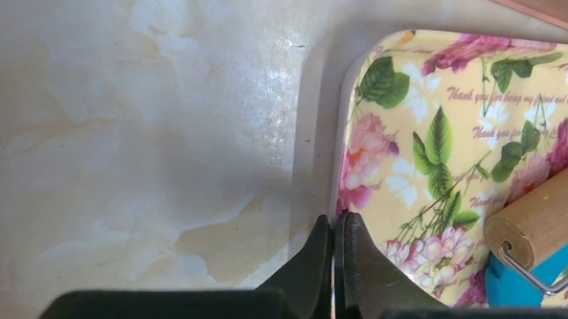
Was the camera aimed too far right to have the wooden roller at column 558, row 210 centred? No.
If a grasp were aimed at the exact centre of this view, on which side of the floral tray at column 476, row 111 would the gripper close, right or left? Left.
